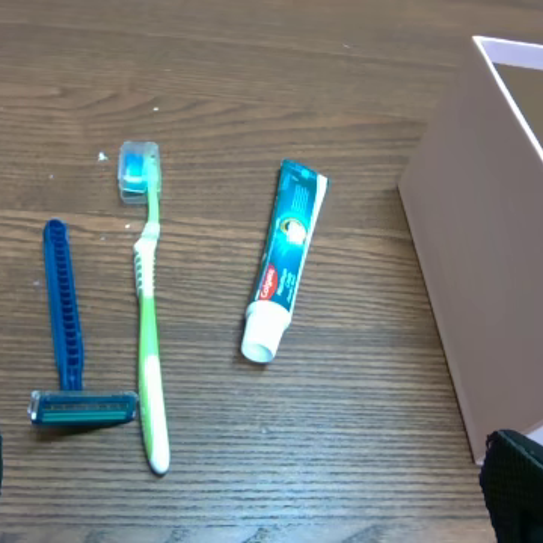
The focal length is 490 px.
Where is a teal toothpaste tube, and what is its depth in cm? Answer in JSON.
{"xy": [285, 257], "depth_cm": 25.0}
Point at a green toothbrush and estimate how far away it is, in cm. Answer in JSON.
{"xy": [150, 332], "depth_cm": 22.8}
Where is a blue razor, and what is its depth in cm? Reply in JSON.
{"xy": [67, 332], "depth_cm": 21.8}
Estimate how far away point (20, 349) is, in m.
0.219
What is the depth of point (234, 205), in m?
0.294
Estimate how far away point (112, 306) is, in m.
0.240
